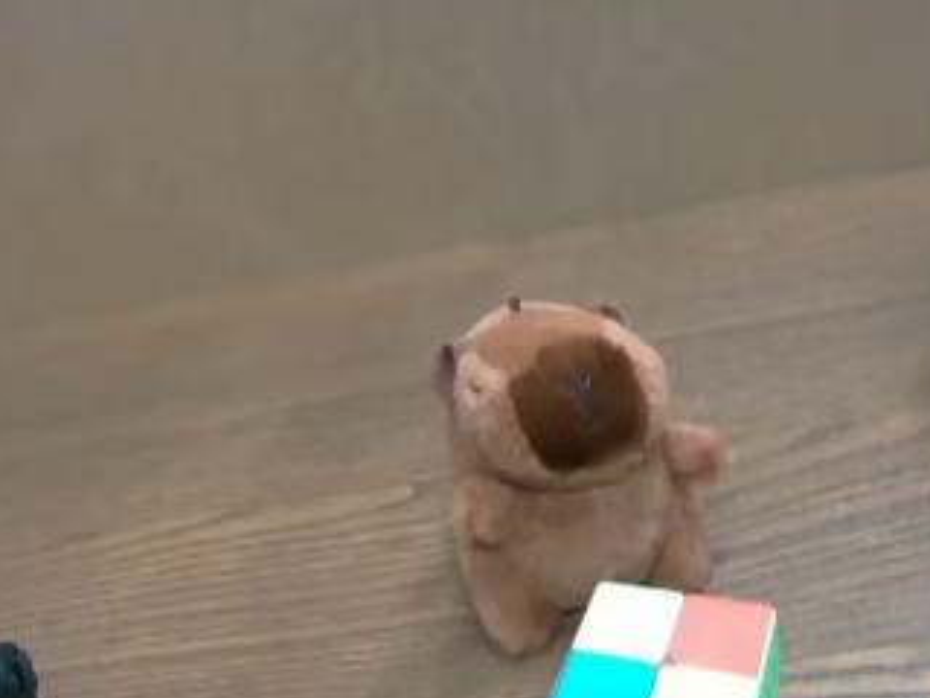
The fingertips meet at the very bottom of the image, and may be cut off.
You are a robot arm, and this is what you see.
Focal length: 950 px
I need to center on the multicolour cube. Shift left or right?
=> right
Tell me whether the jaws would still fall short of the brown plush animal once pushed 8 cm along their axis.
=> yes
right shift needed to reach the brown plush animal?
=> yes
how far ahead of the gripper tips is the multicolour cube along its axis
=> 10.0 cm
